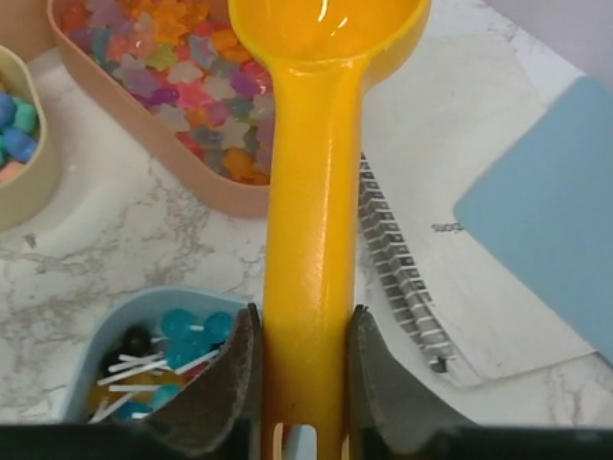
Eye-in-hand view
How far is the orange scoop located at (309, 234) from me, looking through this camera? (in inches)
It's roughly 5.3 in from the lens.
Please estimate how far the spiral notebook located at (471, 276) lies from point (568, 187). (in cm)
Somewhere around 11.9 cm.
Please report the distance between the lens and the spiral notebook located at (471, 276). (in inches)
Looks like 12.6 in.
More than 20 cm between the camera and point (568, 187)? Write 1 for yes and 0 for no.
1
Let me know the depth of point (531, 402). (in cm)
It's about 30.4 cm away.
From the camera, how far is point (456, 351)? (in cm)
Point (456, 351) sits about 28.0 cm away.
